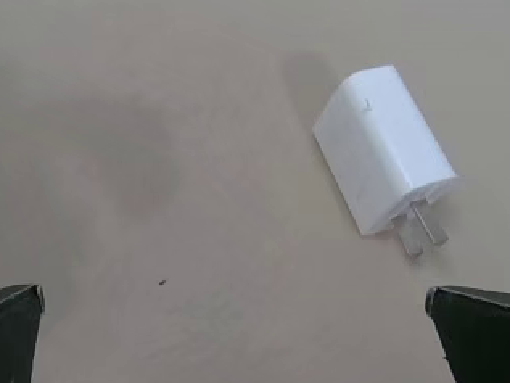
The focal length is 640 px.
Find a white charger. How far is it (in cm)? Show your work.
Pixel: (393, 171)
Edges: (340, 187), (435, 140)
Span in pixels = √((435 − 340)² + (187 − 140)²) = 106 px
True span ≈ 3.5 cm
Distance from the camera = focal length × true span / span in pixels = 640 × 3.5 / 106 = 21.1 cm
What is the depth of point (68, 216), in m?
0.208
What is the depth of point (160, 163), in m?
0.224
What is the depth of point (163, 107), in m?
0.234
